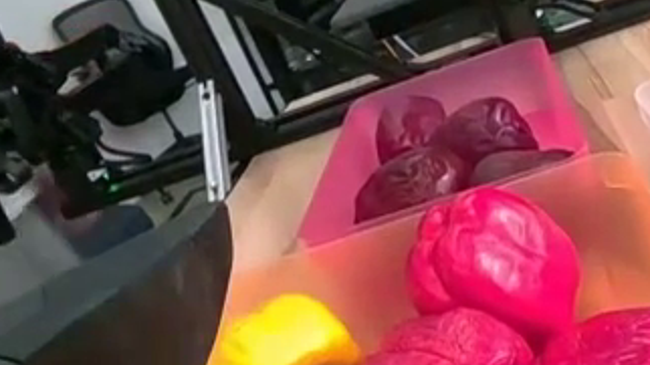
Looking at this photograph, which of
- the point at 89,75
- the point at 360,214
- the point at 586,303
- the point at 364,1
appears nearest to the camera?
the point at 586,303

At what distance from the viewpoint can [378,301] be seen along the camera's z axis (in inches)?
15.66

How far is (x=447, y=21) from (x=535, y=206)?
779 millimetres

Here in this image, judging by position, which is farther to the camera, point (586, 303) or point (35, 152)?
point (35, 152)

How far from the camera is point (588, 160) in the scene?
13.71 inches

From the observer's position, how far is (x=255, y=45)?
3.74 meters

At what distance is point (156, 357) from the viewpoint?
8.9 cm

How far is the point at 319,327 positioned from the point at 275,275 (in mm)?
74

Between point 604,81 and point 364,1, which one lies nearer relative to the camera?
point 604,81

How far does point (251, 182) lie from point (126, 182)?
236mm

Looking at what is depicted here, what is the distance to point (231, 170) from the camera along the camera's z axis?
825mm

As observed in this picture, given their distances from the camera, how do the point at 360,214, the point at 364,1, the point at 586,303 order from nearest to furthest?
the point at 586,303, the point at 360,214, the point at 364,1

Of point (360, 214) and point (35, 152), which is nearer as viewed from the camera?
point (360, 214)

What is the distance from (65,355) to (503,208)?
0.27 meters

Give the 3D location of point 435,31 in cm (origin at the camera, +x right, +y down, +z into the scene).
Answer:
(18.6, -25.4, 106.6)

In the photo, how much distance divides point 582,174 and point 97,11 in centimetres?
317.1

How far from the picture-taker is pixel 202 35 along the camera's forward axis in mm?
776

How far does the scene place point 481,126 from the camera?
0.46 m

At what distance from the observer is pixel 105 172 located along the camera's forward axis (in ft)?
3.00

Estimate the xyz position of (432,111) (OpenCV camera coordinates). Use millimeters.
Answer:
(93, -60, 546)

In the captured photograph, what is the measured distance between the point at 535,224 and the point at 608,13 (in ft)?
1.59

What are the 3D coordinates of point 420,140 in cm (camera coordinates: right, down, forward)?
(7.8, -3.4, 51.8)

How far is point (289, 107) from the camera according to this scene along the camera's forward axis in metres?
0.92
